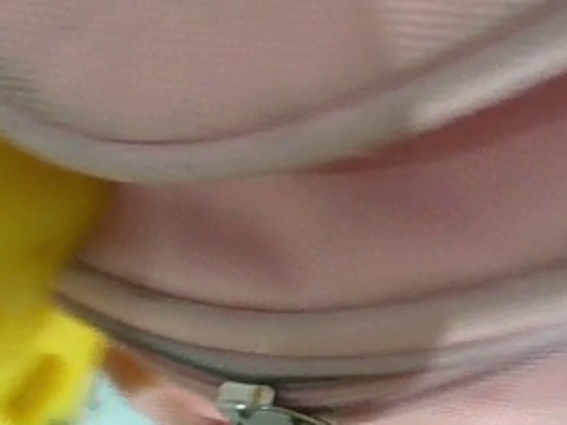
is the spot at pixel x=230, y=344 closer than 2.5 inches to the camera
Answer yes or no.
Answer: No.
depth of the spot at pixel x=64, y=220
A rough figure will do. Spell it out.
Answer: Four inches.
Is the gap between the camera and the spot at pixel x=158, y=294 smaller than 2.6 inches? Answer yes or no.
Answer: No.
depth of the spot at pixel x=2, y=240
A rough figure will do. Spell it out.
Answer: Four inches.
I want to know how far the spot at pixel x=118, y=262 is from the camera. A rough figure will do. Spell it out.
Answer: Four inches.
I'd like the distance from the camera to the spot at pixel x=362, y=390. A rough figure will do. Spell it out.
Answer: Four inches.
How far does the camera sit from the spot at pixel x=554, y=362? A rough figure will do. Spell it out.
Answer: Four inches.
